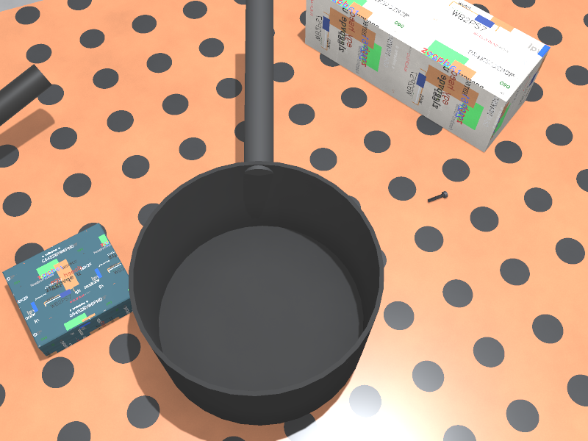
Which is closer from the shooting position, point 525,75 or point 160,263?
point 160,263

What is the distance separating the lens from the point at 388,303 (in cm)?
57.5

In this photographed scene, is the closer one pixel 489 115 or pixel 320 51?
pixel 489 115

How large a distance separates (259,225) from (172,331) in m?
0.113

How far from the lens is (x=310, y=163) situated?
0.635 m

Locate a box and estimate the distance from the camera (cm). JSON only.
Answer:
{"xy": [70, 289], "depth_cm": 55.0}

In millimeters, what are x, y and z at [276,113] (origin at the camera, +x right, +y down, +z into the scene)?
(-16, -97, 660)

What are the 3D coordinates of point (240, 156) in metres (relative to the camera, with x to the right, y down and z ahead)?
(-0.047, -0.056, 0.638)

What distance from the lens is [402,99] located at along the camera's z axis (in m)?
0.662

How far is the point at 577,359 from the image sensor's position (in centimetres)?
55.5

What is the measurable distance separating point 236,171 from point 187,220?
0.187ft

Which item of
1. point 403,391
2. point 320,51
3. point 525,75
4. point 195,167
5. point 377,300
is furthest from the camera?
point 320,51

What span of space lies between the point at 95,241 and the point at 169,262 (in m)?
0.062

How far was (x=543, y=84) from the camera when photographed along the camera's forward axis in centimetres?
67.7

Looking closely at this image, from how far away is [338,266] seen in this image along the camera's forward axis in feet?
1.920

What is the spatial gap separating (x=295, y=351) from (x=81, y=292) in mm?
168

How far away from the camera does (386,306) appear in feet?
1.882

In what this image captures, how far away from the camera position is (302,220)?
0.580m
